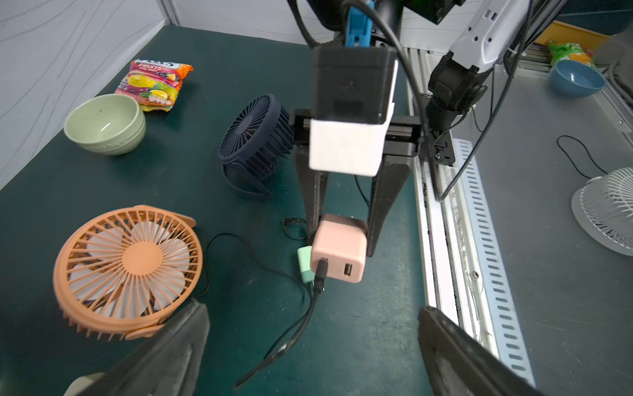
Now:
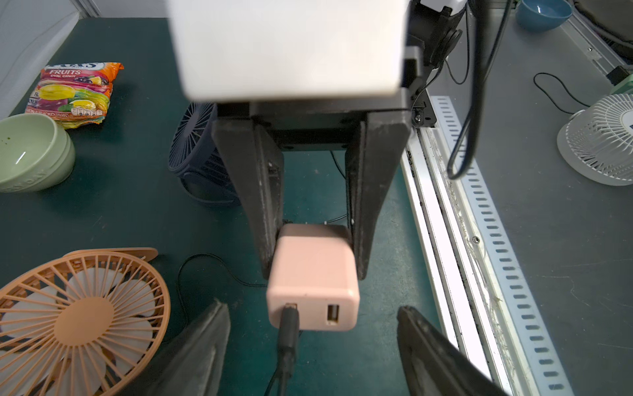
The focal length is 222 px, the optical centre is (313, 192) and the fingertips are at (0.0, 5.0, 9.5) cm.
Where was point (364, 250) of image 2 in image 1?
[373, 238]
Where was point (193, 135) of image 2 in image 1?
[245, 134]
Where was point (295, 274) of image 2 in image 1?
[329, 241]
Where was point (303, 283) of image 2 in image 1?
[333, 248]
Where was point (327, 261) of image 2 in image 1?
[349, 238]
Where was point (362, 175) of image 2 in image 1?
[377, 191]
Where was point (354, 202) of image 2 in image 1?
[372, 206]
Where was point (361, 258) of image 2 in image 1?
[371, 243]
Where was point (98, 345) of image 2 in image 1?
[149, 279]
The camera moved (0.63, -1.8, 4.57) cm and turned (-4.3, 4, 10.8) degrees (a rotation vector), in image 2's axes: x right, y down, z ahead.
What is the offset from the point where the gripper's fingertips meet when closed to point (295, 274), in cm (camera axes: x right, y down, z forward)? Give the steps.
In image 1: (329, 241)
Lens distortion: small
Corrected for the turn = (329, 241) rotated by (4.3, -4, -10.8) degrees = (321, 221)
Parallax in y = 221 - 274 = -53 px
Pixels from centre = 221 - 192 = 29 px
Depth = (focal length * move down - pixels from centre * move ahead) / parallax = (222 * (-1.8) - 29 * 4.57) / (-53) = (-399.6 - 132.53) / (-53) = -532.13 / (-53) = 10.0 cm
Right of the camera ~ -0.8 cm
Down from the camera ~ 3.5 cm
Offset = (right, down, depth) - fingertips = (-0.8, 3.5, 10.0) - (0.0, 5.0, 9.5) = (-0.8, -1.5, 0.5) cm
Between the fingers? maybe
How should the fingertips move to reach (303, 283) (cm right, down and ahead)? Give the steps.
In image 1: (333, 248)
Lens distortion: small
Corrected for the turn = (333, 248) rotated by (4.3, -4, -10.8) degrees = (326, 227)
Parallax in y = 227 - 283 = -56 px
Pixels from centre = 227 - 192 = 35 px
Depth = (focal length * move down - pixels from centre * move ahead) / parallax = (222 * (-1.8) - 35 * 4.57) / (-56) = (-399.6 - 159.95) / (-56) = -559.55 / (-56) = 10.0 cm
Right of the camera ~ -0.4 cm
Down from the camera ~ 3.9 cm
Offset = (right, down, depth) - fingertips = (-0.4, 3.9, 10.0) - (0.0, 5.0, 9.5) = (-0.4, -1.1, 0.5) cm
Between the fingers? maybe
